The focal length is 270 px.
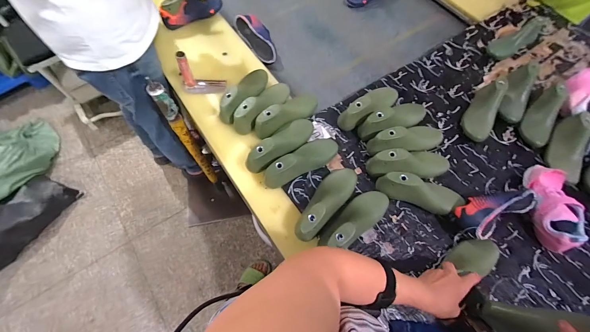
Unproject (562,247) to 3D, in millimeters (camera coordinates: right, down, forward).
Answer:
(622, 189, 623)

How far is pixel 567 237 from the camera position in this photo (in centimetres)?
60.2

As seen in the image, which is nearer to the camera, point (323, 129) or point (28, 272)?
point (323, 129)

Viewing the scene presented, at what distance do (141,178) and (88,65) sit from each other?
34.70 inches

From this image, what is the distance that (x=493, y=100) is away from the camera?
71.9 cm

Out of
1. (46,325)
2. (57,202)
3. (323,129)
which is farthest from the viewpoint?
(57,202)

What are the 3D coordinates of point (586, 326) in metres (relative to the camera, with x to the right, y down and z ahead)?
(0.434, 0.238, 0.400)

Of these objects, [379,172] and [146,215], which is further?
[146,215]

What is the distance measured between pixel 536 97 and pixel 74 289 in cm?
189.5

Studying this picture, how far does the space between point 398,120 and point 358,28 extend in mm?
625

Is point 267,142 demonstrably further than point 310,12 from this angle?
No

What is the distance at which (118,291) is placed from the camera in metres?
1.168

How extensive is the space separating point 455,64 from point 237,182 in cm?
83.7

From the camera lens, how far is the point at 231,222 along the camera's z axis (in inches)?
53.54

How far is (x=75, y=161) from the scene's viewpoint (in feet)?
4.731

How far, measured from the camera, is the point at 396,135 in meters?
0.651

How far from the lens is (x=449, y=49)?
94.4cm

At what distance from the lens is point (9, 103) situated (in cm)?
159.9

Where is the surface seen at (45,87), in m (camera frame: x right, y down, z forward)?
(-1.507, -0.474, 1.621)

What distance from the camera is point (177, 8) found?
85.1cm

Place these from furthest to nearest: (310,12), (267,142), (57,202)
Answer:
(57,202), (310,12), (267,142)

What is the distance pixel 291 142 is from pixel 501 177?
57.9 centimetres

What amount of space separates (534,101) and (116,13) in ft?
3.850
